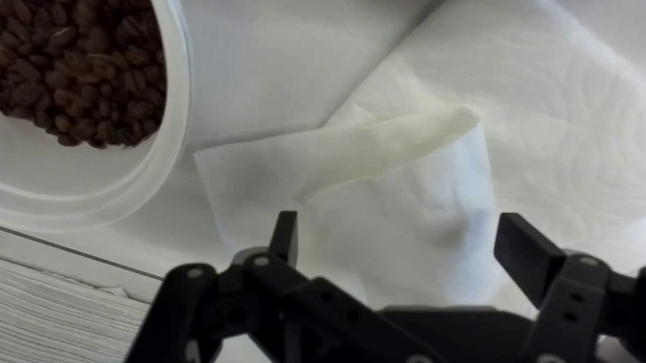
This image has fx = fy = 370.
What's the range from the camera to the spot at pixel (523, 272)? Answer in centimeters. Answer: Approximately 13.7 cm.
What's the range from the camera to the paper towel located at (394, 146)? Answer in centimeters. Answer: Approximately 16.1 cm.
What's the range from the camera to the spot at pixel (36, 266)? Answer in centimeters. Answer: Approximately 25.6 cm.
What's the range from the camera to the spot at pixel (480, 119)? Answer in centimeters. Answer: Approximately 15.6 cm.
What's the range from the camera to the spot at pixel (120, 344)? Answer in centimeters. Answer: Approximately 23.8 cm.
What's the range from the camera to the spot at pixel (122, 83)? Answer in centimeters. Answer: Approximately 16.2 cm.
